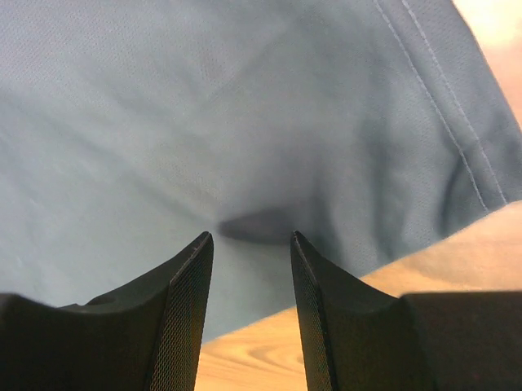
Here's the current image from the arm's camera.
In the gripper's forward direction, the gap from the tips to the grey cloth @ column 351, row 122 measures 2 cm.
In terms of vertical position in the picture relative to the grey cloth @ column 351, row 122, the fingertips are further down.
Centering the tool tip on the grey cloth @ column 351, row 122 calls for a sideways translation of 4 cm to the right.
